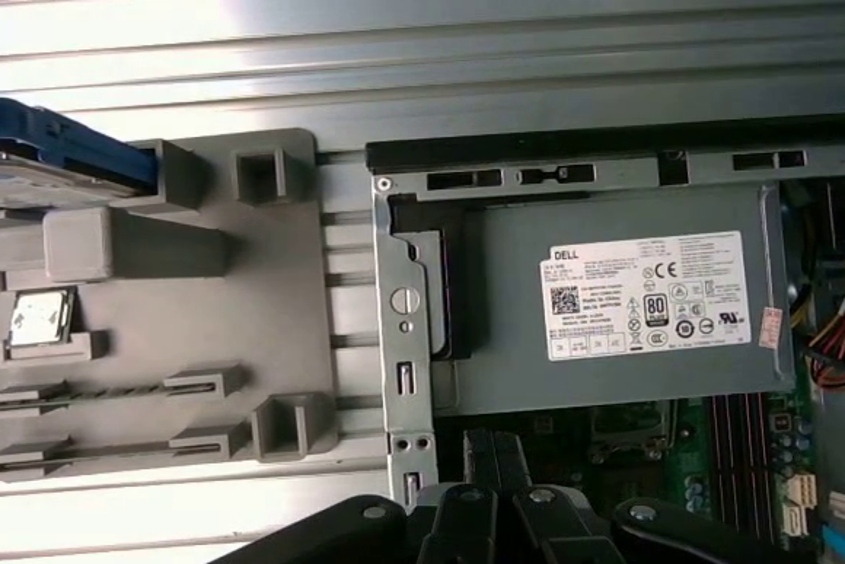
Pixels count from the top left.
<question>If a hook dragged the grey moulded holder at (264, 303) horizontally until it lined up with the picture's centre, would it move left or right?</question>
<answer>Right</answer>
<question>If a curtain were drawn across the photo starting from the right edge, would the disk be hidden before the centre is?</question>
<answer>No</answer>
